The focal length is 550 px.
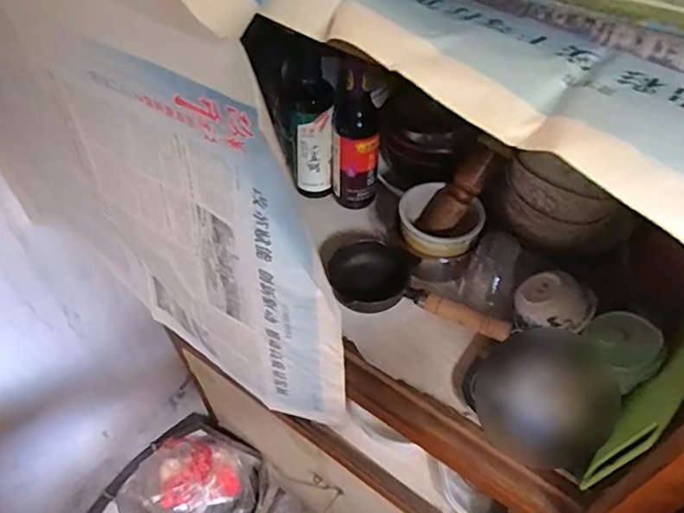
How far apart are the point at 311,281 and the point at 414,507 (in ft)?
1.891

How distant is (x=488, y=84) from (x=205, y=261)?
0.301 meters

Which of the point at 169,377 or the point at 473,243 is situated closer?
the point at 473,243

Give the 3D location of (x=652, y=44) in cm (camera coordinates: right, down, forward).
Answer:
(12.6, -8.6, 22.2)

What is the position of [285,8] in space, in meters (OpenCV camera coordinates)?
(-0.026, -0.117, 0.257)

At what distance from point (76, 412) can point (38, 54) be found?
0.684m

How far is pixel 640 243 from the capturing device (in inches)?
26.62

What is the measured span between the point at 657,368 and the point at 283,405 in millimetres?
389

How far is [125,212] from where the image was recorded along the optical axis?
51.0 cm

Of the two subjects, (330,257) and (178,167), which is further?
(330,257)

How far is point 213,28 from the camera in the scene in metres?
0.259

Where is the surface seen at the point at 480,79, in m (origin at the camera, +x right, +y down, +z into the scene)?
(0.053, -0.068, 0.210)

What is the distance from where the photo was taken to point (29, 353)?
80.9 cm

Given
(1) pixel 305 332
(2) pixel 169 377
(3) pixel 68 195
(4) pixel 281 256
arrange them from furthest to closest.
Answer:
1. (2) pixel 169 377
2. (3) pixel 68 195
3. (1) pixel 305 332
4. (4) pixel 281 256

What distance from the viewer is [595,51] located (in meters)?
0.224

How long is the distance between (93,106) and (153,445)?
0.935 meters

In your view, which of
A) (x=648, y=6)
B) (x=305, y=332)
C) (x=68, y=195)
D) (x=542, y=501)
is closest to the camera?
(x=648, y=6)

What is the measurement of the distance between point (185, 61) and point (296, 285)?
168mm

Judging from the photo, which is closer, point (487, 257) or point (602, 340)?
point (602, 340)

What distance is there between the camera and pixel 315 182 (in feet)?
2.652

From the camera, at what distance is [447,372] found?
0.649 metres

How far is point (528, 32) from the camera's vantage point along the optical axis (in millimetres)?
234

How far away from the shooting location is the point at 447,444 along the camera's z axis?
618mm
